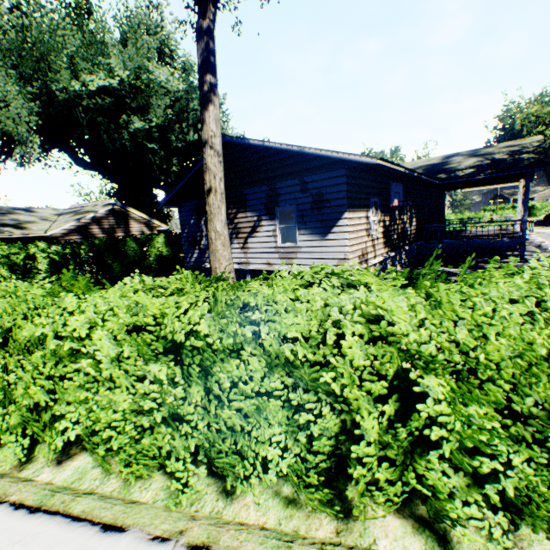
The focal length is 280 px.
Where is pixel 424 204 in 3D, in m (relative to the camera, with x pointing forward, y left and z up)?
(18.28, -9.97, 4.66)

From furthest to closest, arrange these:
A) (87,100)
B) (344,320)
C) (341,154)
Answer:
1. (87,100)
2. (341,154)
3. (344,320)

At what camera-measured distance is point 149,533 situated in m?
2.59

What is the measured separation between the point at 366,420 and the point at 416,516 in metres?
1.32

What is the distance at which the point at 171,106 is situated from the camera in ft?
87.5

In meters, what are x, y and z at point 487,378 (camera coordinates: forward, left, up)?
(2.24, -1.73, -0.84)

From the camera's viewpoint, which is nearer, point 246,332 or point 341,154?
point 246,332

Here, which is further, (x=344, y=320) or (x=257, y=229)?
(x=257, y=229)

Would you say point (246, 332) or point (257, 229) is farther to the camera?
point (257, 229)

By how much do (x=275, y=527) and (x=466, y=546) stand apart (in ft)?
5.45

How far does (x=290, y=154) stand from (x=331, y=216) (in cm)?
289

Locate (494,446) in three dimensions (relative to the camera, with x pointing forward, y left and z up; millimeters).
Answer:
(2074, -1656, -1293)

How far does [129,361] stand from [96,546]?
1.62 metres

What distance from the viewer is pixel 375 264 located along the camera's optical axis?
12.0 metres

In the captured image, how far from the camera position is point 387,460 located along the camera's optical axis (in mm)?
3256

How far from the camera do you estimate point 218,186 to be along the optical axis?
8305mm

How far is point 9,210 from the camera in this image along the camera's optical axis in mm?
19328

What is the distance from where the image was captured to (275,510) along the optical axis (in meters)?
2.79

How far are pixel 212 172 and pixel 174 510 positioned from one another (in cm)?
776

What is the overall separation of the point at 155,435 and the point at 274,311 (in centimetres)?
193

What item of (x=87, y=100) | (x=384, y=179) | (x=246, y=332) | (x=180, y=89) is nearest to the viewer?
(x=246, y=332)

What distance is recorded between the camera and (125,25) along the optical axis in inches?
1136

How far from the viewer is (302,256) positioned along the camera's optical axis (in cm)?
1083
